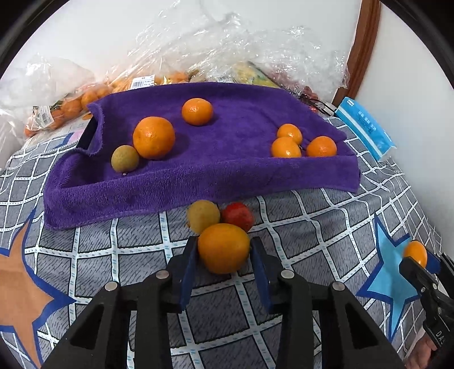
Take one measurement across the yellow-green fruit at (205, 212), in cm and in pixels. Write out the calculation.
Actual span ≈ 2.5 cm
Edges: (187, 224), (216, 206)
Span in pixels = √((216 - 187)² + (224 - 206)²) = 34 px
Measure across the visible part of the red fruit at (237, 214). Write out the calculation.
Actual span ≈ 2.5 cm
Edges: (223, 209), (254, 221)
Span in pixels = √((254 - 223)² + (221 - 209)²) = 33 px
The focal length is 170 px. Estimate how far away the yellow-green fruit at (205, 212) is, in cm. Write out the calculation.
Depth = focal length × actual span / span in pixels = 170 × 2.5 / 34 = 12.5 cm
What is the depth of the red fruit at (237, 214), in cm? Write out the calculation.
Depth = focal length × actual span / span in pixels = 170 × 2.5 / 33 = 12.9 cm
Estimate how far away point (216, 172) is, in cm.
12.5
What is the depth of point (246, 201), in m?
0.150
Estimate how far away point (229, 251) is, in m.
0.101
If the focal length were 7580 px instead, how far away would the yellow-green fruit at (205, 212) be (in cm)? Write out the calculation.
Depth = focal length × actual span / span in pixels = 7580 × 2.5 / 34 = 557.4 cm
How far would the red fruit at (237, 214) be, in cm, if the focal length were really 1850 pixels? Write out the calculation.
Depth = focal length × actual span / span in pixels = 1850 × 2.5 / 33 = 140.2 cm
